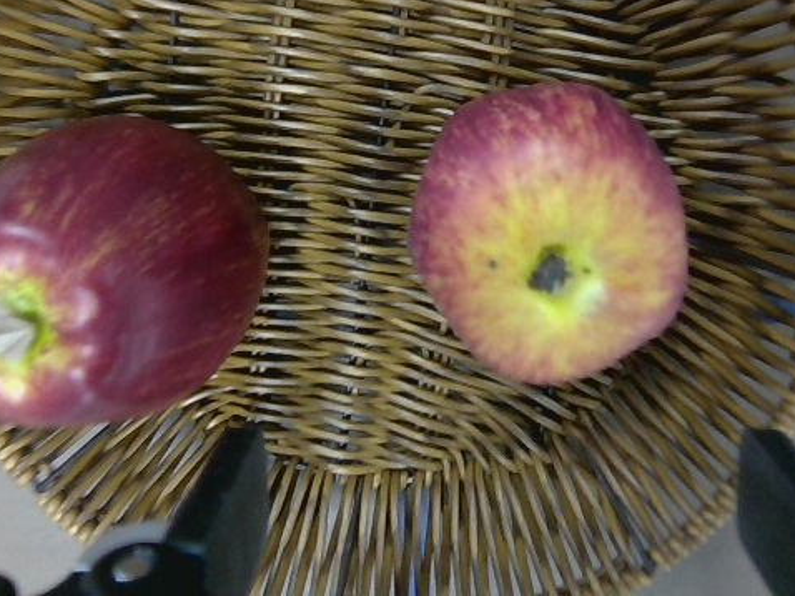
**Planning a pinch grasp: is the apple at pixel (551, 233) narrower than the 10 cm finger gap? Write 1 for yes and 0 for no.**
1

